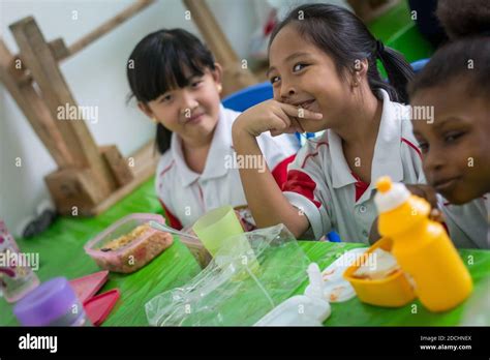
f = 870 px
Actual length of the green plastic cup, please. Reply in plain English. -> Probably 0.4 feet.
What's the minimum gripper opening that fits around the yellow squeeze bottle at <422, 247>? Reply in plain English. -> Approximately 0.2 feet.
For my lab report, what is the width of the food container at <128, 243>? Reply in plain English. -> Close to 0.3 feet.
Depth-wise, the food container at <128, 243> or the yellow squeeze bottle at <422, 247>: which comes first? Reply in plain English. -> Closer: the yellow squeeze bottle
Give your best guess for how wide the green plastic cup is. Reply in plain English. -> 0.2 feet wide.
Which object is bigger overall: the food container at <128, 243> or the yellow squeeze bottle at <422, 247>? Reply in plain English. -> the yellow squeeze bottle
